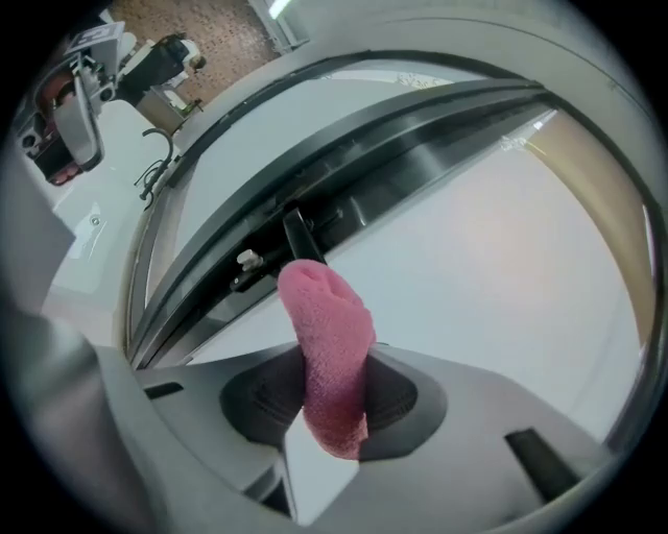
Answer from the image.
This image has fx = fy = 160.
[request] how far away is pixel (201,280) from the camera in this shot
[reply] about 8.9 inches
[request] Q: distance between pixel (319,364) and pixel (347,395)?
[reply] about 1.0 inches
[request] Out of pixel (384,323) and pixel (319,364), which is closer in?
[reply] pixel (319,364)
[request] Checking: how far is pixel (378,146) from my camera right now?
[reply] about 7.3 inches
